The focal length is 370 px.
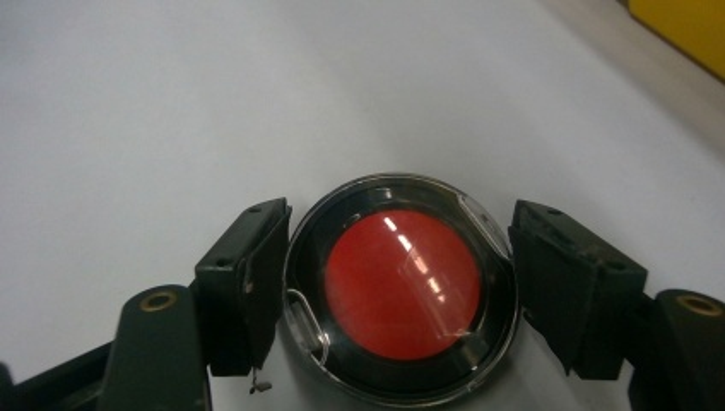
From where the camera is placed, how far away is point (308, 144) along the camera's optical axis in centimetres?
12.8

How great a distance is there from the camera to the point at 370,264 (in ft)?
0.28

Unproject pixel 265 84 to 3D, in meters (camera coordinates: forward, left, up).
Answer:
(0.141, 0.036, 0.046)

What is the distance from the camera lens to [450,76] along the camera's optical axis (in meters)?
0.14

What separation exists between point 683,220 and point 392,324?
99 mm

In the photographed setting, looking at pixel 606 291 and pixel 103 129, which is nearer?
pixel 606 291

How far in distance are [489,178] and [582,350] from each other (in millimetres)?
64

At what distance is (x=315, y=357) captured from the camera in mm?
79

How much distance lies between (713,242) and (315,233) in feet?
0.38

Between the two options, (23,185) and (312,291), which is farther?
(23,185)

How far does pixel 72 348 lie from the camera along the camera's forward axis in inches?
3.93

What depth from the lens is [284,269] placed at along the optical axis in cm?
8.8

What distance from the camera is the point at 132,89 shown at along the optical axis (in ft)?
0.46

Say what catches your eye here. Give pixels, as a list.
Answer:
- clear lid (402,286)

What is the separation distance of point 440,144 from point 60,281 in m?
0.12

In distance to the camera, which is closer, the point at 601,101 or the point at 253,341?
the point at 253,341

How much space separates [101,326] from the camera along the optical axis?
102mm

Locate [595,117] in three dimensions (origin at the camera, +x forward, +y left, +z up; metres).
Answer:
(0.130, -0.083, 0.031)
